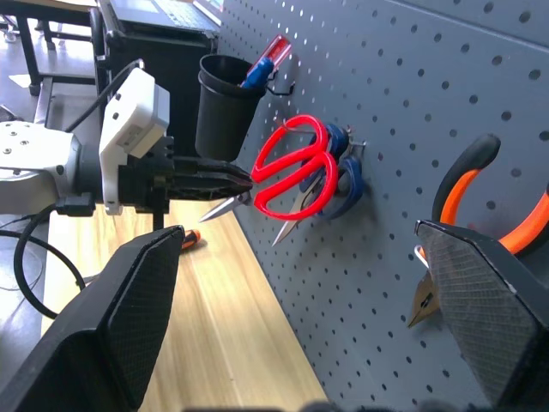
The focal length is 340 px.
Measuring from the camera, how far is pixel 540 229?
0.170 meters

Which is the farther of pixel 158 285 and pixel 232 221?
pixel 232 221

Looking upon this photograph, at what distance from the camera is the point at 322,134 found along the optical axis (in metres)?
0.278

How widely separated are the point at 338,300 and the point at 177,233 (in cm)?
28.5

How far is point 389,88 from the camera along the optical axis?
0.875ft

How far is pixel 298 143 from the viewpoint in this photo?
399mm

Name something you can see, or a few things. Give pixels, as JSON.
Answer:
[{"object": "orange-and-black handle", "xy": [190, 238]}]

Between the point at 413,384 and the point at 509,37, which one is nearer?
the point at 509,37

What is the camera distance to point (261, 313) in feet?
1.514

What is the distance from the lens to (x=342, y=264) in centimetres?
34.0

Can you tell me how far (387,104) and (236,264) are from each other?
1.110ft

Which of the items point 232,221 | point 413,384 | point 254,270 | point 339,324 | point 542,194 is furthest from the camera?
point 232,221

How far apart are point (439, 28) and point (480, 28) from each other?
29 millimetres

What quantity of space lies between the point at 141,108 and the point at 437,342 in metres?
0.264

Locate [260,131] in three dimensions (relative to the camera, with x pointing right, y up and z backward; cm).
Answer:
(-1.4, 10.7, -48.9)

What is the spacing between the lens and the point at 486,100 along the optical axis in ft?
0.661

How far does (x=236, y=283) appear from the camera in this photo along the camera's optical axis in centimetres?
49.4

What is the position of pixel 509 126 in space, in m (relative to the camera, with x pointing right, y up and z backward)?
(0.137, 0.046, -0.192)
